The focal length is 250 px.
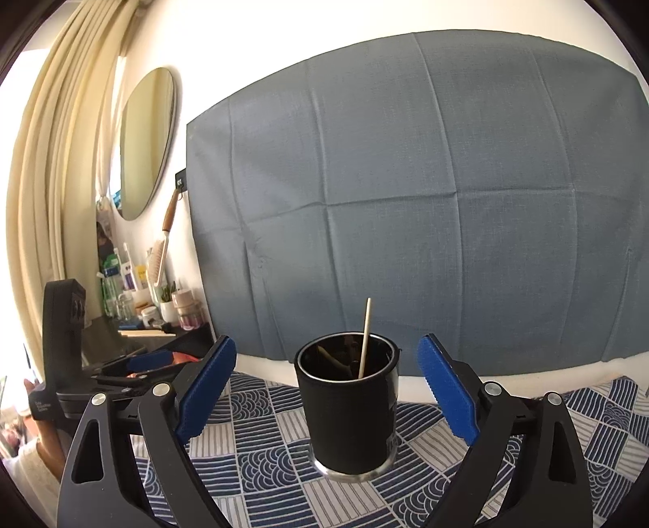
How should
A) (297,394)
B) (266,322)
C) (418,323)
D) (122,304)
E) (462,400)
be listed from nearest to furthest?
1. (462,400)
2. (418,323)
3. (297,394)
4. (266,322)
5. (122,304)

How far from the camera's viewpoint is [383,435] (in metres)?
0.22

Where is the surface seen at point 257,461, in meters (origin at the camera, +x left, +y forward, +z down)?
(0.089, 0.255, 0.257)

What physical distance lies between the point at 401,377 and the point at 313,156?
418 millimetres

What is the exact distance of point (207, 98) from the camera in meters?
0.47

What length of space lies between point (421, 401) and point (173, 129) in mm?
879

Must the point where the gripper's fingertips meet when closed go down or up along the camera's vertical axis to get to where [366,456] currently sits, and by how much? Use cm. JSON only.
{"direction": "down", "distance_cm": 16.7}

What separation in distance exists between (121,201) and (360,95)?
3.225 ft

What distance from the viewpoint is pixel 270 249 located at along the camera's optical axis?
46.5 cm

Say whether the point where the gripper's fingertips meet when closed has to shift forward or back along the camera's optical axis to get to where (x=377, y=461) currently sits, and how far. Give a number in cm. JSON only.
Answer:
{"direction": "forward", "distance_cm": 9.2}

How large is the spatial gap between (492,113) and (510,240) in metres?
0.19

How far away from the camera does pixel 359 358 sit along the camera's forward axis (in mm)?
285

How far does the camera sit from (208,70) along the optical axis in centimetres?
44.7

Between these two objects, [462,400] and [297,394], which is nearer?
[462,400]

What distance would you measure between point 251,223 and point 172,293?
0.31 m

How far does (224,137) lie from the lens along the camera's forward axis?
465 millimetres

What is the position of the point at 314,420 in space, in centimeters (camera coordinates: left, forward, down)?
(1.0, 22.4, 15.4)

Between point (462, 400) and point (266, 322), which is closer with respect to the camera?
point (462, 400)

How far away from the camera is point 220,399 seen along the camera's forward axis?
1.256 ft

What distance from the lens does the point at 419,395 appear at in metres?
0.36

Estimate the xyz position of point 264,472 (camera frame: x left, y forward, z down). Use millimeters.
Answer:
(75, 234, 258)

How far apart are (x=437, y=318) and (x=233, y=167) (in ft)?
1.58

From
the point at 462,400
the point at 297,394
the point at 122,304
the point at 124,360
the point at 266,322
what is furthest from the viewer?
the point at 122,304

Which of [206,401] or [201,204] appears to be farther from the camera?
[201,204]

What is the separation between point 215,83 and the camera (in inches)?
17.60

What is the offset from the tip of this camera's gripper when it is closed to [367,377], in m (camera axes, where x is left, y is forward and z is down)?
(-0.036, 0.066, 0.054)

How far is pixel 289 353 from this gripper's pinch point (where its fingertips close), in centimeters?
40.8
